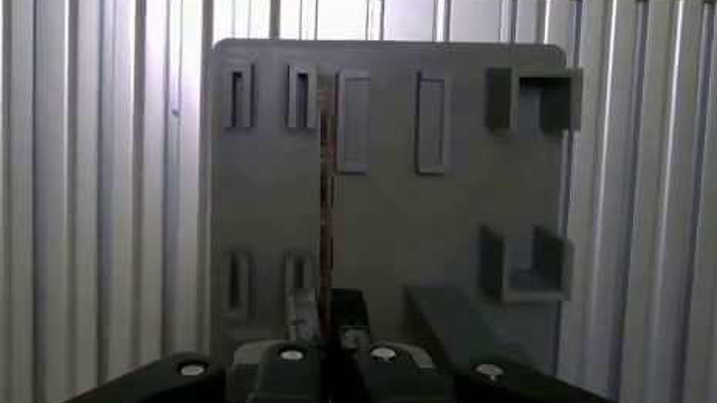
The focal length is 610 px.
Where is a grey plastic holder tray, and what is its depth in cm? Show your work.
Pixel: (451, 129)
Opposite edges: (210, 196), (557, 208)
Size in pixels = sqrt((557 - 210)**2 + (208 - 196)**2) = 347 px
Physical size ~ 20.4 cm
Distance = focal length * physical size / size in pixels = 610 * 20.4 / 347 = 35.9 cm
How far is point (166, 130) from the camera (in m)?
0.366
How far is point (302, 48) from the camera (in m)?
0.350
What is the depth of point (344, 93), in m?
0.343
